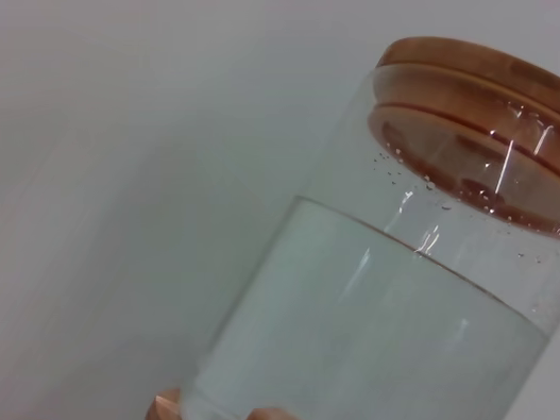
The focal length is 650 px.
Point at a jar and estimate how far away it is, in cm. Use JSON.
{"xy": [397, 313], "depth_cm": 28.4}
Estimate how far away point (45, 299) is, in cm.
43.4
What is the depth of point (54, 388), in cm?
45.3
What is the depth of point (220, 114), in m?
0.445
